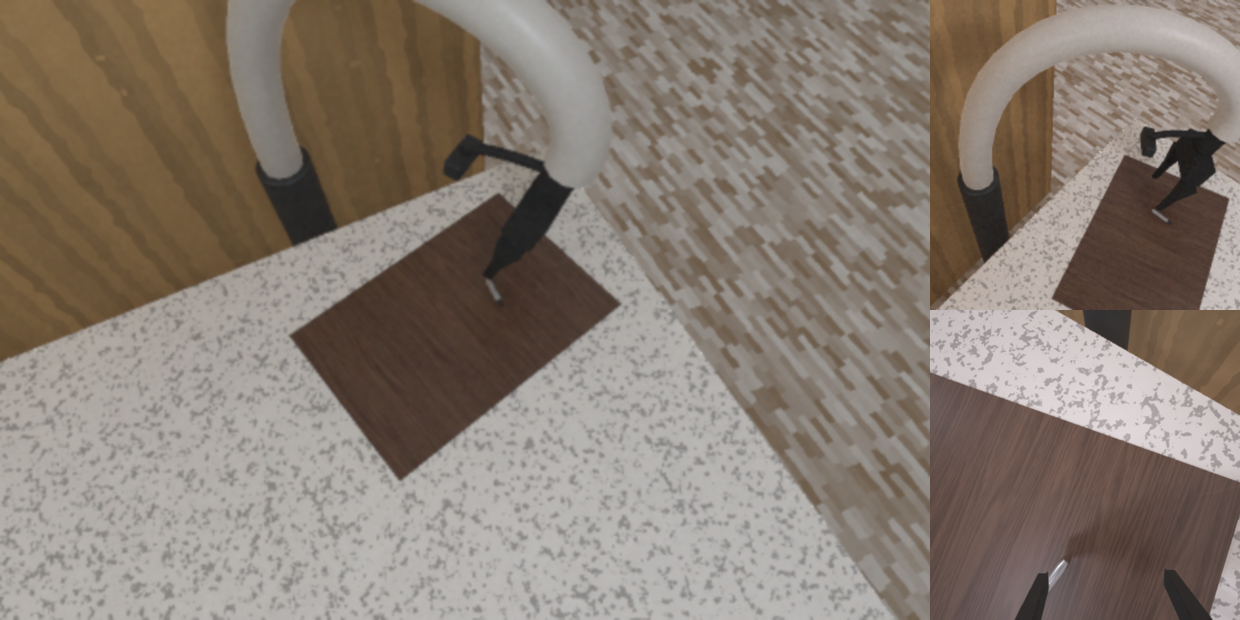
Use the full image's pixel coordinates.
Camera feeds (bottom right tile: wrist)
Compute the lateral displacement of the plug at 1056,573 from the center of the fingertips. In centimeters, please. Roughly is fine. Left: 4cm
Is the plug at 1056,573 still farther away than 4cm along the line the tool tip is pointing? No
